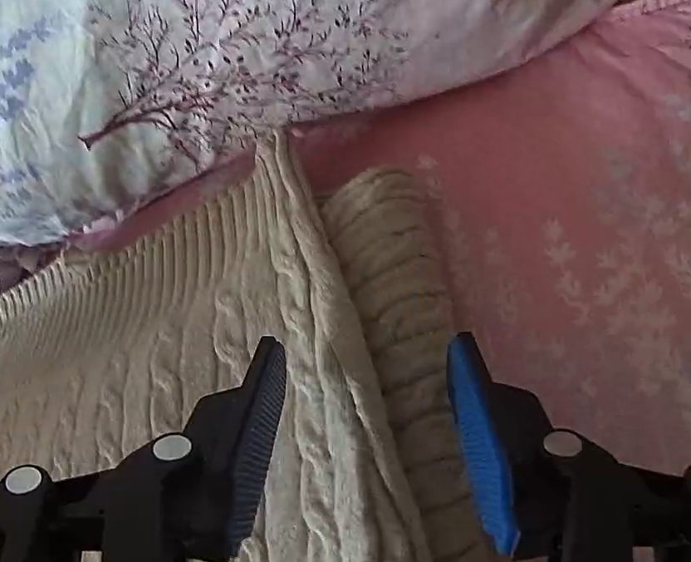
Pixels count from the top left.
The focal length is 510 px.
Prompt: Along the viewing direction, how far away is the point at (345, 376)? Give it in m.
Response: It's 0.131 meters away.

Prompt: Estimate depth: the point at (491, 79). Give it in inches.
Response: 7.8 inches or so.

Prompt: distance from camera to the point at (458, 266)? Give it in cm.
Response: It's roughly 16.8 centimeters from the lens.

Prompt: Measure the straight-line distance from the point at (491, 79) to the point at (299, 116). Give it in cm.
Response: ~8.4 centimeters

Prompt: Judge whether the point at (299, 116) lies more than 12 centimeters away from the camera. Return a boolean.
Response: true

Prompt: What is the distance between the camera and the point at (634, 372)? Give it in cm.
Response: Looks like 12.5 centimeters.

